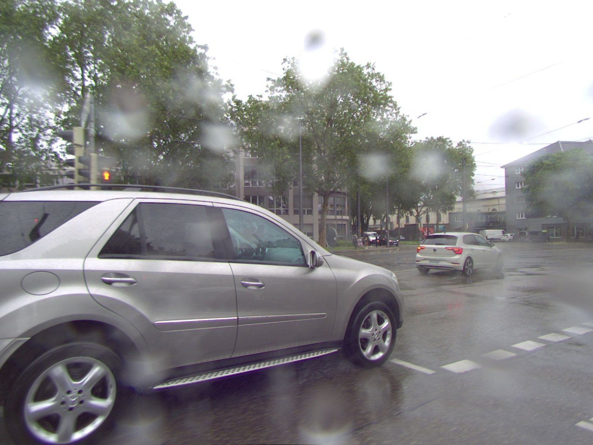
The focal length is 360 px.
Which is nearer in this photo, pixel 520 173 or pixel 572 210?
pixel 520 173

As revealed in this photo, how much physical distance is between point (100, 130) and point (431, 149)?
182ft

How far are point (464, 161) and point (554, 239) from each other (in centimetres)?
1803

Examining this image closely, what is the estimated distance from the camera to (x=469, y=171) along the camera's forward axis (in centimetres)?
6674

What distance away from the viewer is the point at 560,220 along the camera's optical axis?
65160 millimetres

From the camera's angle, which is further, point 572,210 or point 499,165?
point 499,165

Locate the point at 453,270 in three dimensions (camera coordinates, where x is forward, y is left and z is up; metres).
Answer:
(11.99, -5.03, -1.49)

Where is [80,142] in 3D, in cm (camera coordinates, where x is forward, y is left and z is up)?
(818, 500, 176)

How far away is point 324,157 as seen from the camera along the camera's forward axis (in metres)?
46.2

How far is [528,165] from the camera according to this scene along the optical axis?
193 ft

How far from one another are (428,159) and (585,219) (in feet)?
93.6

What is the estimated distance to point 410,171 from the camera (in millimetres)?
65973

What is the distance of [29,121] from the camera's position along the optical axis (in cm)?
3287

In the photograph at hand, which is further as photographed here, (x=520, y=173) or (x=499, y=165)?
(x=499, y=165)

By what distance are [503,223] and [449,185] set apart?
65.3 feet

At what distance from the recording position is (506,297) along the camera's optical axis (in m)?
8.02

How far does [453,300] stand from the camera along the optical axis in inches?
468

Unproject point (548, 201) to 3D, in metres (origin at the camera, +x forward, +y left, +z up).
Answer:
(56.65, -37.54, 3.05)

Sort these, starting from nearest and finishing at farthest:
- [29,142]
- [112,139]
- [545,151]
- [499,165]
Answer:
[112,139] < [29,142] < [545,151] < [499,165]

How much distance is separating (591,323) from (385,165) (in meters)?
30.1

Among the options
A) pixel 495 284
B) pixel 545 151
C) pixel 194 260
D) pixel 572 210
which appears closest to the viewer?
pixel 194 260

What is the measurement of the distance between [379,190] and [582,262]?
65.9 m

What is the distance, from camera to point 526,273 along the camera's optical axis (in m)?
12.4
